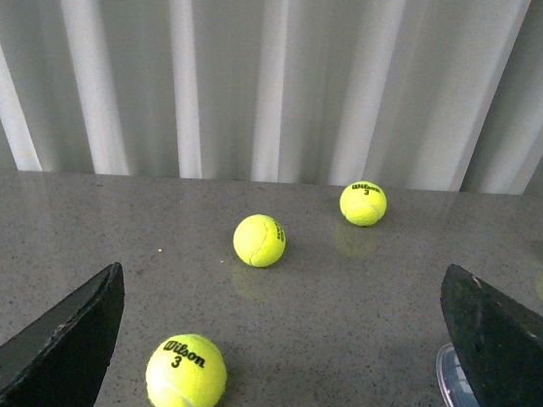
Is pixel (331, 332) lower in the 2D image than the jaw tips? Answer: Yes.
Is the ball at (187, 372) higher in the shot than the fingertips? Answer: No.
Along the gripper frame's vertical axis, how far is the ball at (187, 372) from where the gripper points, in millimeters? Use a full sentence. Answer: For the arm to point straight at the ball at (187, 372), its up/down shift in gripper coordinates is 207 mm down.
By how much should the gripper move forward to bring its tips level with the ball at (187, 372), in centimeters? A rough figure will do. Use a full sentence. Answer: The ball at (187, 372) lies ahead of the gripper tips, along the gripper axis, by 12 cm.
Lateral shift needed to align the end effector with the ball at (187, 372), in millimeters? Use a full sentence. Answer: The horizontal offset in the image from the tool tip to the ball at (187, 372) is 54 mm to the left.
